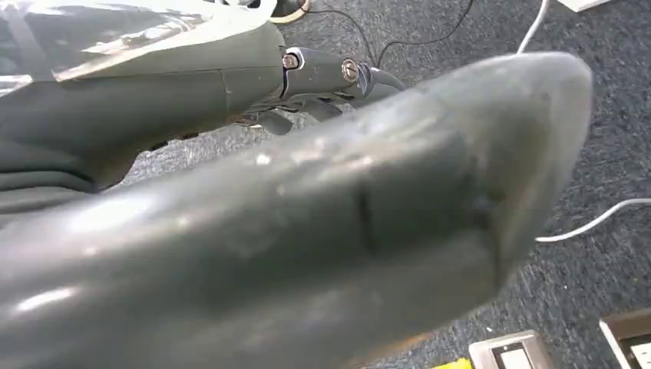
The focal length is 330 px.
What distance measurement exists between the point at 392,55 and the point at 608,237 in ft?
1.782

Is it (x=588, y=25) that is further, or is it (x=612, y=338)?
(x=588, y=25)

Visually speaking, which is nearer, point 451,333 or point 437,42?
point 451,333

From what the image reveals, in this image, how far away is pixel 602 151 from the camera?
581 millimetres

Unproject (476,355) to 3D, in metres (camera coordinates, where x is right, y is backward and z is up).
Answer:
(0.230, -0.502, -0.256)

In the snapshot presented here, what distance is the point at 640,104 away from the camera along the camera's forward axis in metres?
0.600

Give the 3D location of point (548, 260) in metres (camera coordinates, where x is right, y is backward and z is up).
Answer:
(0.360, -0.531, -0.118)

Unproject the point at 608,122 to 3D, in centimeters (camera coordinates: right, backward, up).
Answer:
(51.6, -59.9, 11.6)

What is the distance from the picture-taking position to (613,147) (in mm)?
579

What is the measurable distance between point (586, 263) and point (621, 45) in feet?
1.505

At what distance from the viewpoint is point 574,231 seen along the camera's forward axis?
21.07 inches

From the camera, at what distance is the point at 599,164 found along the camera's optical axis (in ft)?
1.880

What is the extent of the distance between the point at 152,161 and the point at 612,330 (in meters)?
0.932

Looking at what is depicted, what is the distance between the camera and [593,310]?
49.4 cm

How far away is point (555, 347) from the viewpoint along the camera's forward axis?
488mm

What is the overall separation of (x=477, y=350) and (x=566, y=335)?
0.130m

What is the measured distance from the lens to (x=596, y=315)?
491 mm

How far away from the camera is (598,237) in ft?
1.732

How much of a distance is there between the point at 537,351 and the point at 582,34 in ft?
2.073

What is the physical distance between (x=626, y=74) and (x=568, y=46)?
117 mm

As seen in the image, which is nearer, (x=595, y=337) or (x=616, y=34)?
(x=595, y=337)
